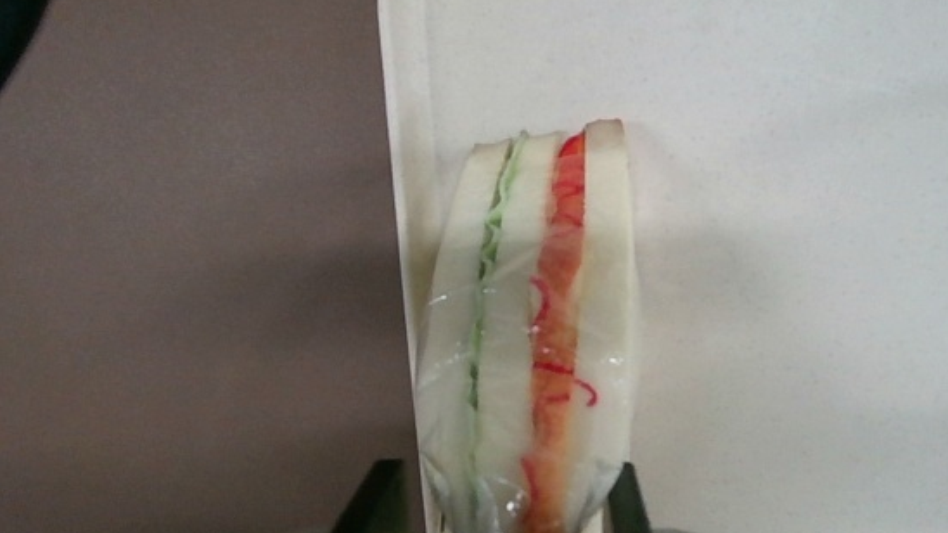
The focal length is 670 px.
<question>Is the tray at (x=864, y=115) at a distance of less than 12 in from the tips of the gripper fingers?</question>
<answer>Yes</answer>
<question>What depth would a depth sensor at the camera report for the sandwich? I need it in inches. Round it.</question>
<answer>About 6 in.</answer>
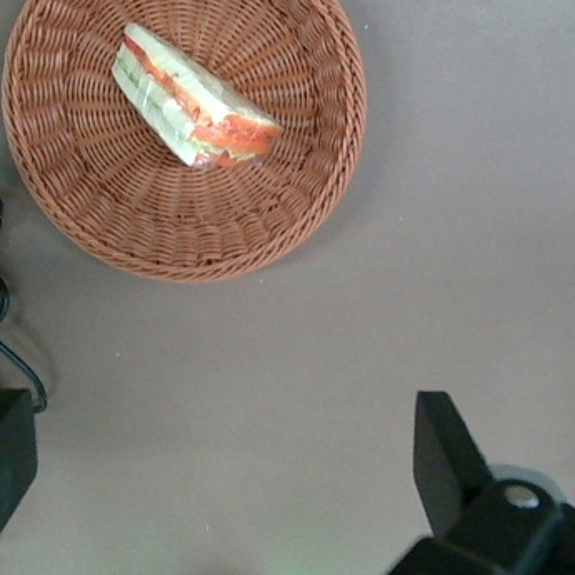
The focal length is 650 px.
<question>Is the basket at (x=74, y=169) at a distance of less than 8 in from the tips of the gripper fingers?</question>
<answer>No</answer>
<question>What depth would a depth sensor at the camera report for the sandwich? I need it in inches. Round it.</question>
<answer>About 18 in.</answer>
